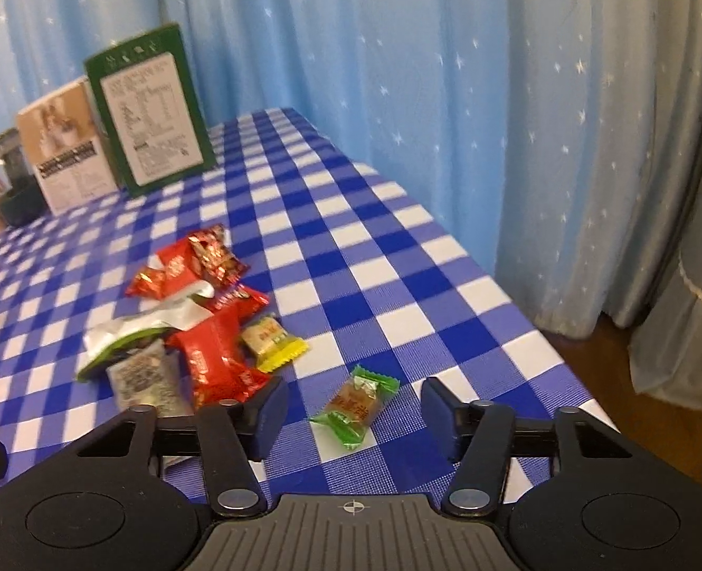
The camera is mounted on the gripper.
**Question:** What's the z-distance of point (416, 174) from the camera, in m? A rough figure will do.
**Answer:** 0.86 m.

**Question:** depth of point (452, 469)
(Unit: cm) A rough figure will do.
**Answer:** Estimated at 16 cm.

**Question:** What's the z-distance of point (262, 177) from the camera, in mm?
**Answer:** 426 mm or so.

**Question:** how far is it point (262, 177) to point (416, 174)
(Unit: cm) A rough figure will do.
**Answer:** 52 cm

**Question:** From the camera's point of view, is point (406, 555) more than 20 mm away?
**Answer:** yes

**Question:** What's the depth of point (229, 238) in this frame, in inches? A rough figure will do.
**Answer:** That's 14 in.

